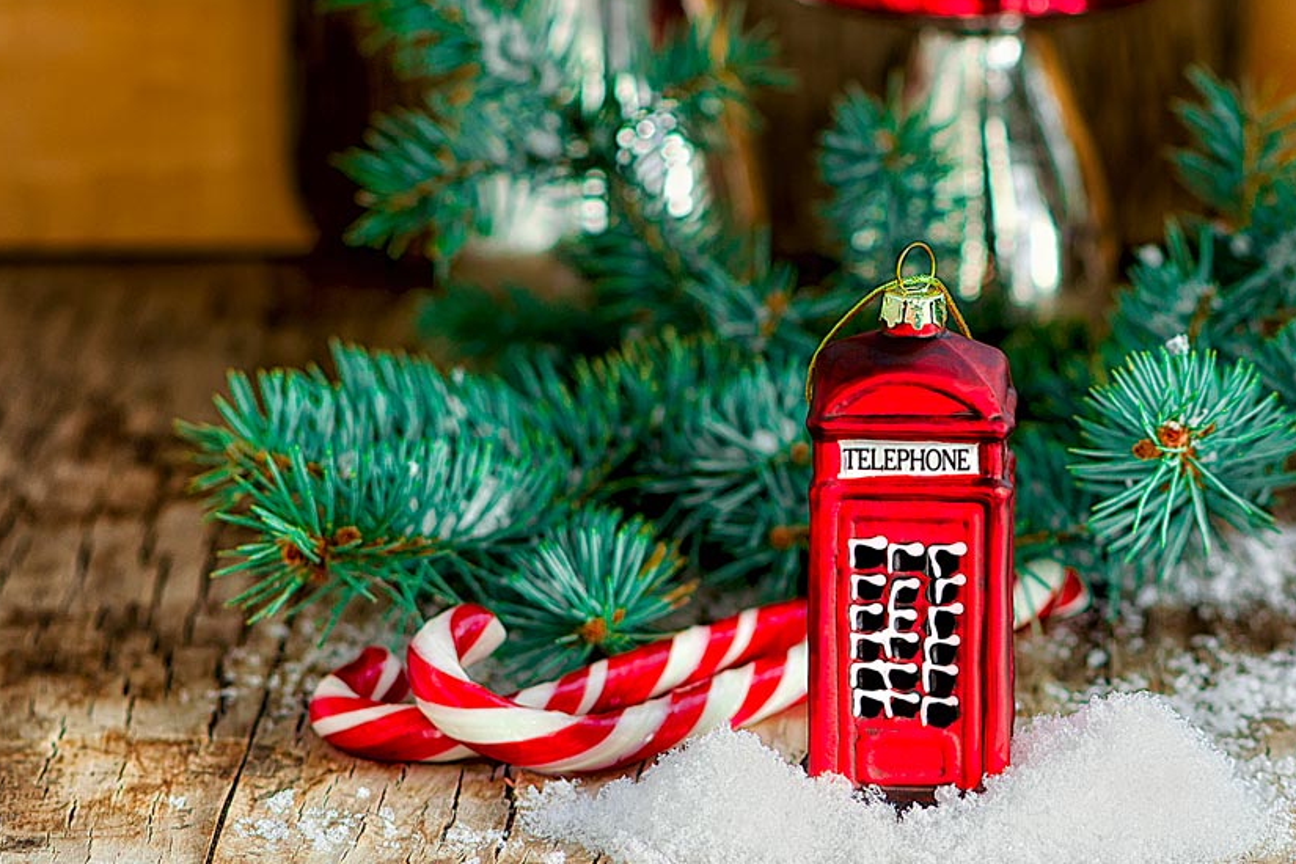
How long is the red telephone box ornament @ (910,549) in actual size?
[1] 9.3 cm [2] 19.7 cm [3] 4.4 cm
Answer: [1]
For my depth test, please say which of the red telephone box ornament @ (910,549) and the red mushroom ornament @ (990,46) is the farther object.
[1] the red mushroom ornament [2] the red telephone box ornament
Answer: [1]
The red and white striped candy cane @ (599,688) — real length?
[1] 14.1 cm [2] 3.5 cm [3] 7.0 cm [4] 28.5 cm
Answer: [1]
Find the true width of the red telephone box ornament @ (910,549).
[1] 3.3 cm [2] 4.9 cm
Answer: [1]
